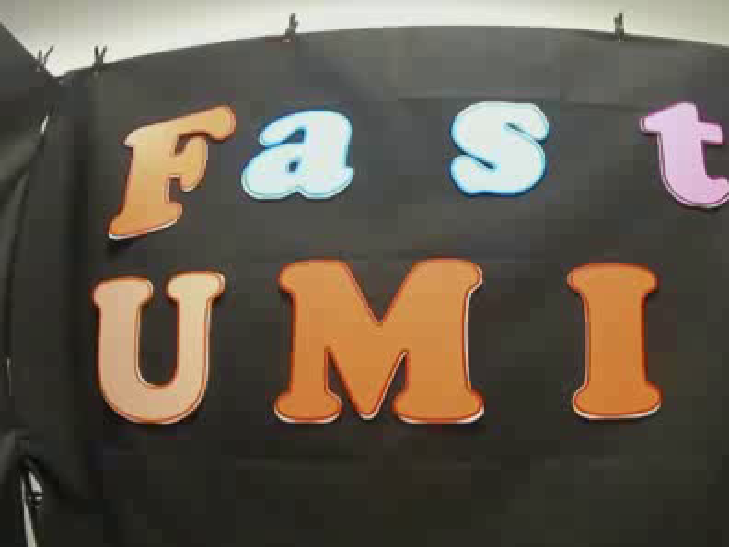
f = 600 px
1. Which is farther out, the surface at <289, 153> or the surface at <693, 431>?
The surface at <289, 153>.
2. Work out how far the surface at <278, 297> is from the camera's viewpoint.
Approx. 1.183 meters.
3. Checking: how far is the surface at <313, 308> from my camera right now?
Approx. 1.157 meters.
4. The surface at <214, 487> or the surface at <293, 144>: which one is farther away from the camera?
The surface at <293, 144>.
